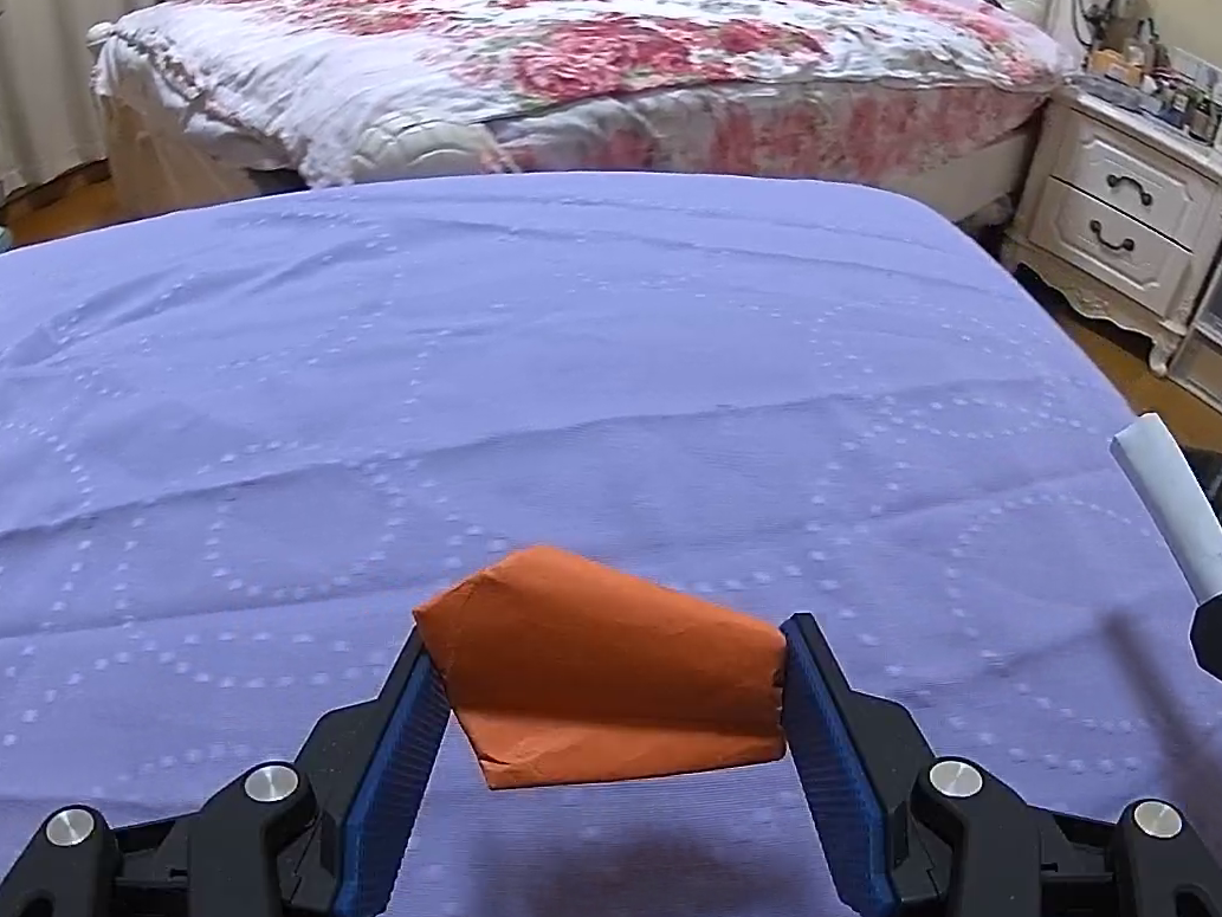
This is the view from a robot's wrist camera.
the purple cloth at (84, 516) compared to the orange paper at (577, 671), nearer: The orange paper.
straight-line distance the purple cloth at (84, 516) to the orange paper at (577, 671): 18.1 cm.
